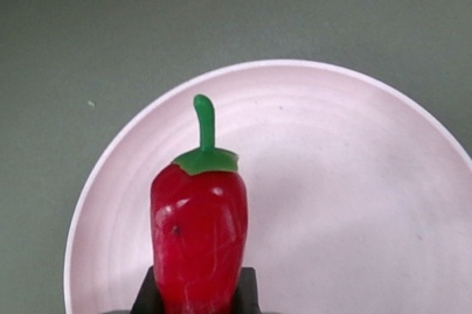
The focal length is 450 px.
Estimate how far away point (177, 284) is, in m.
0.12
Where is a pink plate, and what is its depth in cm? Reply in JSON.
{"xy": [377, 237], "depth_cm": 21.9}
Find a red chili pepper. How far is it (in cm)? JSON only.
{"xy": [198, 194], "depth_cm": 12.3}
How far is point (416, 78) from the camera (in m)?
0.23
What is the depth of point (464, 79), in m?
0.23
